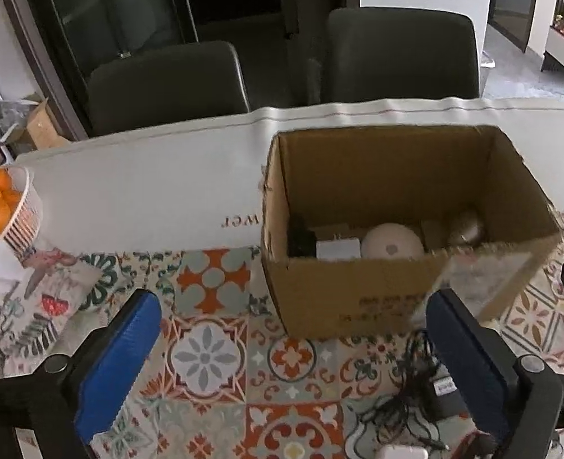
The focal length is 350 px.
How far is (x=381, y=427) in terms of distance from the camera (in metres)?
0.282

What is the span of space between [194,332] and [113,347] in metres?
0.300

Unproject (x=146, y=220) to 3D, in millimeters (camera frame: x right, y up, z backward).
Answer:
(-201, 11, -484)

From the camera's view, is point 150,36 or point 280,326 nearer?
point 280,326

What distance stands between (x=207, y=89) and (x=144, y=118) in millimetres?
160

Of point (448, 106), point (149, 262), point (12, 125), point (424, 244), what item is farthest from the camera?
point (12, 125)

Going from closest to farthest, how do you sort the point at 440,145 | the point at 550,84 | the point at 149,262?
the point at 440,145 < the point at 149,262 < the point at 550,84

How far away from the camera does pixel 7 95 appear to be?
133.8cm

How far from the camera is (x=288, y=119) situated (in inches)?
22.99

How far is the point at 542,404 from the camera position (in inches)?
2.08

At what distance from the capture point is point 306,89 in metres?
1.702

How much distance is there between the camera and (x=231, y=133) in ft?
1.915

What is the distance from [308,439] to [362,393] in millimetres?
69

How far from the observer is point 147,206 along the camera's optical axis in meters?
0.502

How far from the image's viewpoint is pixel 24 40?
112.7 centimetres

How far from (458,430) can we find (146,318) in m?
0.314

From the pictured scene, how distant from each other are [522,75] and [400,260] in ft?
8.755

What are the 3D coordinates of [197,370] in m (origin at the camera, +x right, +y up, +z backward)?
(-0.091, -0.153, -0.342)

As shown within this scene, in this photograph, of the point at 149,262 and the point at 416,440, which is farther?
the point at 149,262

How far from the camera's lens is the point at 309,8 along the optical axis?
52.53 inches

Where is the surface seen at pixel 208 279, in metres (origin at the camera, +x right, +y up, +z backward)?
(-0.089, -0.061, -0.411)

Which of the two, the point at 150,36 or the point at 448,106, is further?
the point at 150,36

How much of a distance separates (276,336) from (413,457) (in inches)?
7.42
